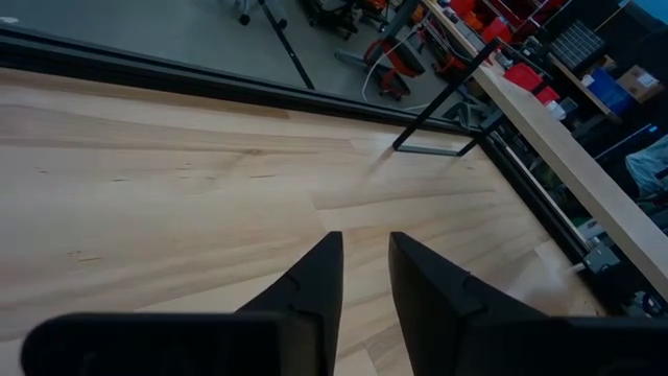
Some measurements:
[request] Which of the point at (53, 268) or the point at (582, 239) is the shorter distance from the camera?
[reply] the point at (53, 268)
[request] Which of the point at (647, 116) or the point at (213, 208) is the shorter distance from the camera?
[reply] the point at (213, 208)
[request] Which of the point at (519, 297) or the point at (229, 118) is the shorter distance from the camera?
[reply] the point at (229, 118)
[request] Say how far the point at (229, 118) is from the point at (647, 116).
[reply] ~165.8 in
[request] Find the distance between the point at (406, 241) and the camera.
[reply] ~3.8 in
